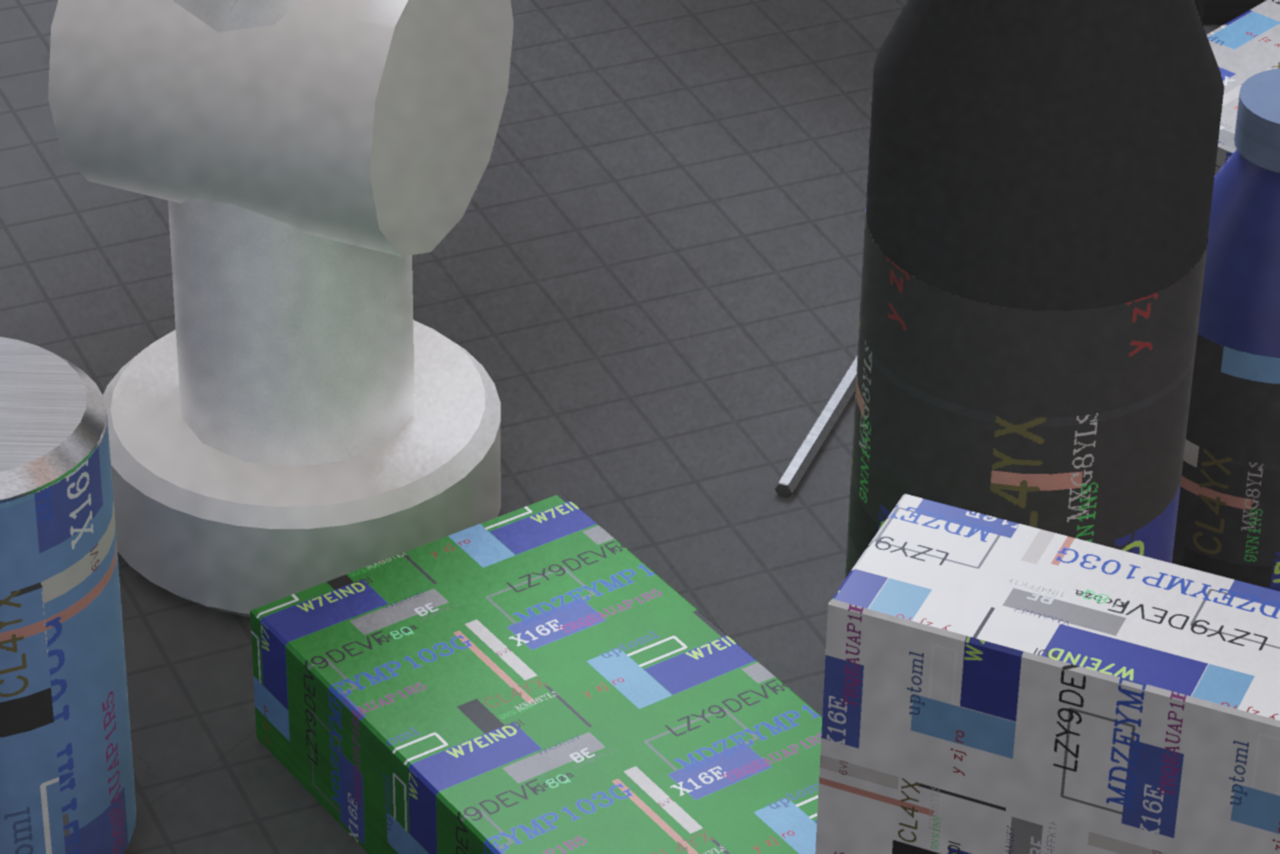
Depth estimate for pixel (457, 754), please. Reply in plain English. -> Roughly 881 millimetres.
Pixel (1134, 604) is how far from the camera? Reply in plain English. -> 705 millimetres from the camera.
I'm trying to tell which is farther from the camera, pixel (146, 417) or pixel (1129, 423). Reply in plain English. -> My answer is pixel (146, 417).
Work out how far pixel (1093, 439) is from the camera's viewpoint. Reply in plain English. -> 855 millimetres.
Checking: how far is pixel (325, 591) from my camera right now? Reply in plain English. -> Approximately 932 millimetres.
